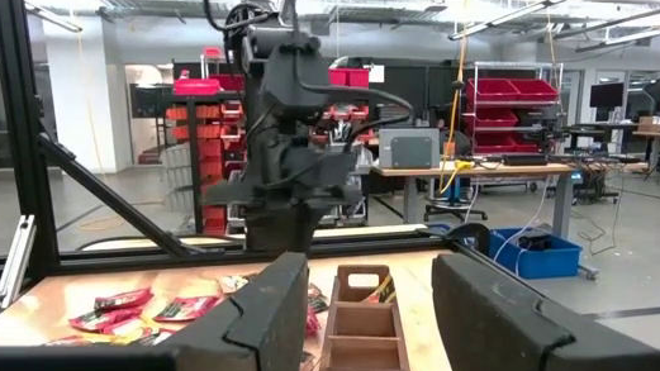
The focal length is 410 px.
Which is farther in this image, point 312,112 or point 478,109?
point 478,109

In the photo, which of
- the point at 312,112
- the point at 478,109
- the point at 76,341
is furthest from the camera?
the point at 478,109

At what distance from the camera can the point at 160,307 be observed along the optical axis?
565mm

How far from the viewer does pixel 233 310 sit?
0.07 metres

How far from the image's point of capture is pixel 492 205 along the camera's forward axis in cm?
447.6

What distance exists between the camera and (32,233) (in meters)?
0.64

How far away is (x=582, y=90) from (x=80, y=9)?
20.294ft

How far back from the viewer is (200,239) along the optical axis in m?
0.81

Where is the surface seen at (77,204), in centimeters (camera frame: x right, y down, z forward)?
(-256.0, 19.4, 411.7)

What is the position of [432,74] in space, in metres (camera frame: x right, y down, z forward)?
(1.228, -1.334, 4.939)

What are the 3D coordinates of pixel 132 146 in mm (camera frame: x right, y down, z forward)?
(-2508, -495, 5177)

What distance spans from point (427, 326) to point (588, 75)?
6074 millimetres

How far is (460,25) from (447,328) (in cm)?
563.1

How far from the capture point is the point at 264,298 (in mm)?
73

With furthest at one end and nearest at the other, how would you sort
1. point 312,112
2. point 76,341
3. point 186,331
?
point 76,341 > point 312,112 > point 186,331

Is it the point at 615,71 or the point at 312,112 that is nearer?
the point at 312,112

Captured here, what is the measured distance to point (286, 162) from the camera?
0.40 metres

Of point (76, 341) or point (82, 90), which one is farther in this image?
point (82, 90)

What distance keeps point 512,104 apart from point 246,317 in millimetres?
5126

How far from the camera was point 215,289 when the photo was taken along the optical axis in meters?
0.63

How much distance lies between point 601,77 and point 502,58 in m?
1.36

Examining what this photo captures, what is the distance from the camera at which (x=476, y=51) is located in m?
5.25

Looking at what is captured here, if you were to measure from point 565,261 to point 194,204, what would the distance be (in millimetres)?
2576
